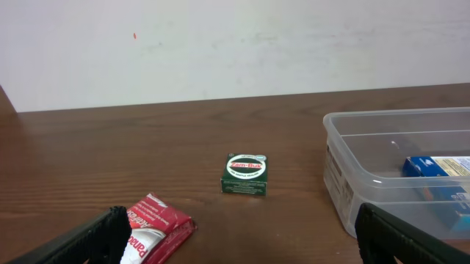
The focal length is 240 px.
find the forward offset of the red ActiFast packet at x=162, y=226 from the fingertips along the approach axis
Report lengths in centimetres. 10.9
Please report the distance between the lens and the container at x=376, y=138. Report lengths in centimetres. 32.5
Give the lateral move that would center the gripper on the small green Zam-Buk box at x=244, y=180. Report lengths in centimetres. Use signs: + is right. +1.0
For this image, determine the depth of the small green Zam-Buk box at x=244, y=180. Report lengths in centimetres. 32.0
